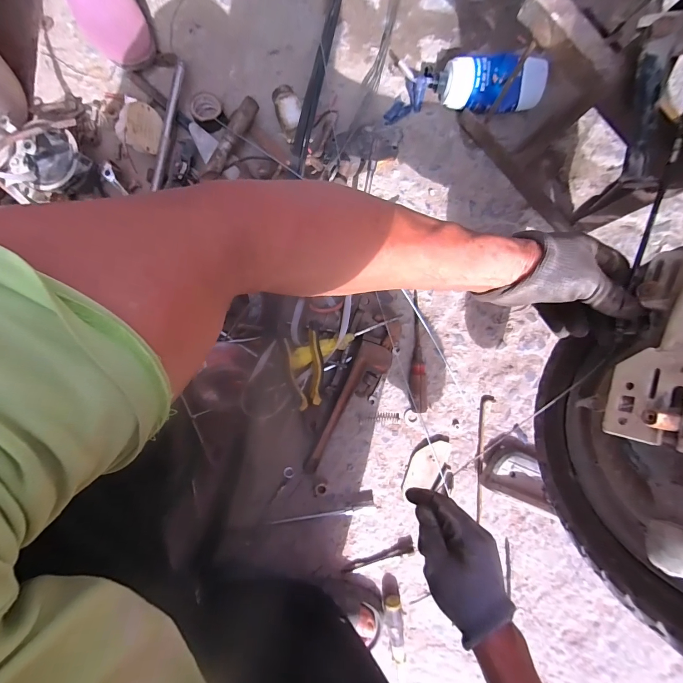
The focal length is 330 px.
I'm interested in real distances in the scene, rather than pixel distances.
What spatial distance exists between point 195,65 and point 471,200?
20.64 inches

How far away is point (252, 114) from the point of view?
52.1cm

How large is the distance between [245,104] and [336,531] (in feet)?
2.300

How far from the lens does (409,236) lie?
0.251 meters

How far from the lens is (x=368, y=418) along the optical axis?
55.7cm

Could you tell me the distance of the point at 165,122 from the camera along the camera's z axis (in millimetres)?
525

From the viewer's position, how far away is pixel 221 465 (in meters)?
0.547

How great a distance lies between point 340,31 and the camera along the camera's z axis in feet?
1.875

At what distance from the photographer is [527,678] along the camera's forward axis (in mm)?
294

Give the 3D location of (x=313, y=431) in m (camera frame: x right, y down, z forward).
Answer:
(-0.046, 0.145, 0.531)

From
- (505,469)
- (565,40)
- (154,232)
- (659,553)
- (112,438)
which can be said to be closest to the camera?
(112,438)

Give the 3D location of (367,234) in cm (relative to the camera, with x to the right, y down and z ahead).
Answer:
(1.8, -7.5, 23.1)

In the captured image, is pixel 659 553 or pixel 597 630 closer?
pixel 659 553

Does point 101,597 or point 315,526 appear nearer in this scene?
point 101,597

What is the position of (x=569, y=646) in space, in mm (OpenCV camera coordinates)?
(391, 522, 565)

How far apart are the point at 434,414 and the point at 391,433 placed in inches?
3.14

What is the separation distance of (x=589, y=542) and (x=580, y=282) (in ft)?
0.862

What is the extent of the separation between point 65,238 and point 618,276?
41.7 cm

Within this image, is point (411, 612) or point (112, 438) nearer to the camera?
point (112, 438)

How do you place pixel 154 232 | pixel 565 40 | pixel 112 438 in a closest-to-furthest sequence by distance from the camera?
pixel 112 438, pixel 154 232, pixel 565 40

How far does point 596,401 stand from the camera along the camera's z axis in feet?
1.040

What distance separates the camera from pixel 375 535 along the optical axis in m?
0.557

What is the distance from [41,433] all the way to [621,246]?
2.587 feet
